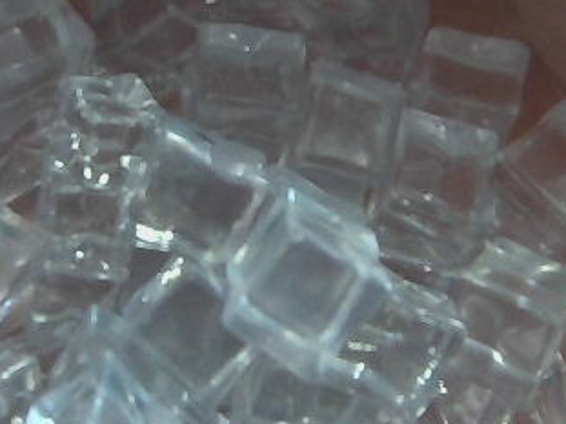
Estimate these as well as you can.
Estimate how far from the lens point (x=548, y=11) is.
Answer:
around 16.0 cm
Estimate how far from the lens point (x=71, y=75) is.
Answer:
around 17.0 cm
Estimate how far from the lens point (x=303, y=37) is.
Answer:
around 16.3 cm
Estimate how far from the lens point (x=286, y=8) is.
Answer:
around 16.0 cm
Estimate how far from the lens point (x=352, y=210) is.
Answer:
around 17.1 cm
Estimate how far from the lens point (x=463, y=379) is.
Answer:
around 18.0 cm
